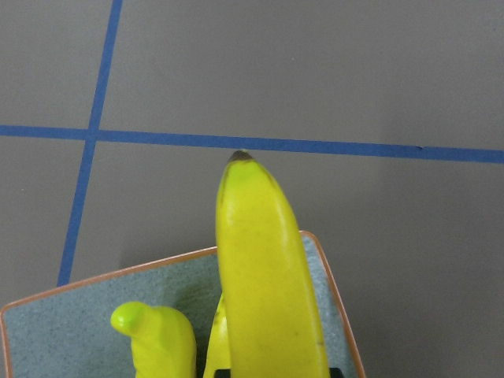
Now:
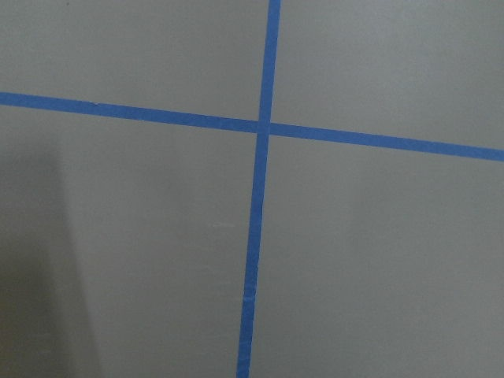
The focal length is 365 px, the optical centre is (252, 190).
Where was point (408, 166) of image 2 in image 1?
out of view
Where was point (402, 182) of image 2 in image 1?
out of view
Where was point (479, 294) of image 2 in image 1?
out of view
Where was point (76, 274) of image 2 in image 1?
[419, 329]
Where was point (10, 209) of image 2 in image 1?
[344, 256]
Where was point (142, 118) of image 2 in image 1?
[471, 159]
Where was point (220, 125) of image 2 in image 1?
out of view
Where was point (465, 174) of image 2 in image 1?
out of view
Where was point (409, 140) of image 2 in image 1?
out of view
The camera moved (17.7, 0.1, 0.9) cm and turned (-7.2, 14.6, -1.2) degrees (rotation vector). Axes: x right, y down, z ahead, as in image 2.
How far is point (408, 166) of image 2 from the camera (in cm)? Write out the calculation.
In image 1: out of view, so can't triangulate
Estimated depth: about 31.1 cm
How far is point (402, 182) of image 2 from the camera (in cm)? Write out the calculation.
In image 1: out of view, so can't triangulate
Estimated depth: about 30.9 cm
